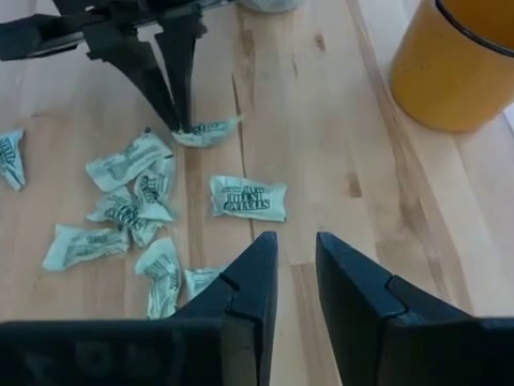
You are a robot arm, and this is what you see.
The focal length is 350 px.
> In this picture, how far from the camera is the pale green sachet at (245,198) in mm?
250 millimeters.
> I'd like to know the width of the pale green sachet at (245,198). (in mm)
27 millimeters.
